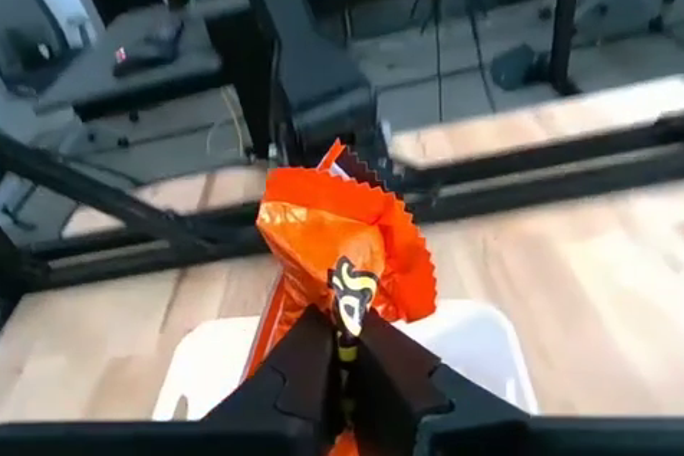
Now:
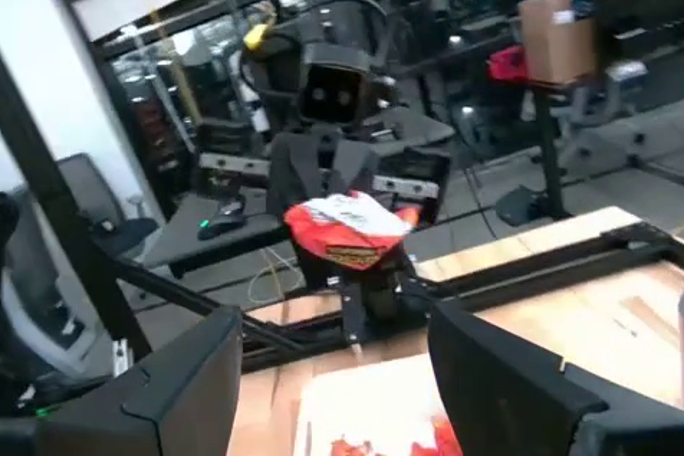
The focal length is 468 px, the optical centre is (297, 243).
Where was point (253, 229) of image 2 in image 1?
[185, 68]
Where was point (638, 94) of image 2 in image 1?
out of view
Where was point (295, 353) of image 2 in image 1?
[204, 254]
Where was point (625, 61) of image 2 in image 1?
out of view
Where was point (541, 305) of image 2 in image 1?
[558, 219]
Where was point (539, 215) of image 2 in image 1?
[535, 80]
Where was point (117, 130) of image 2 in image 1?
out of view
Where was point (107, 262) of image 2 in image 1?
out of view
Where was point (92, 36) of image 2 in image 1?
out of view
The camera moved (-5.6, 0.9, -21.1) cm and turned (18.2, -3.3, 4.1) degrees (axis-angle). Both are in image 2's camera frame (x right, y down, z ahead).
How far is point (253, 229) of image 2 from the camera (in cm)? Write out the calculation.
Match in image 1: (185, 68)
Lens distortion: small
Corrected for the turn = (185, 68) rotated by (-18.2, 3.3, -4.1) degrees = (213, 232)
Shift in x = 213 - 253 = -40 px
Pixels from centre = 213 - 297 = -84 px
Depth = (focal length * move right - pixels from centre * move ahead) / shift = (468 * (-5.6) - (-84) * (-21.1)) / (-40) = (-2620.8 - 1772.4) / (-40) = -4393.2 / (-40) = 109.8 cm
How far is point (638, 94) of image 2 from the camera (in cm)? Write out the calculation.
Match in image 1: out of view, so can't triangulate
Depth by eye ≈ 309.9 cm
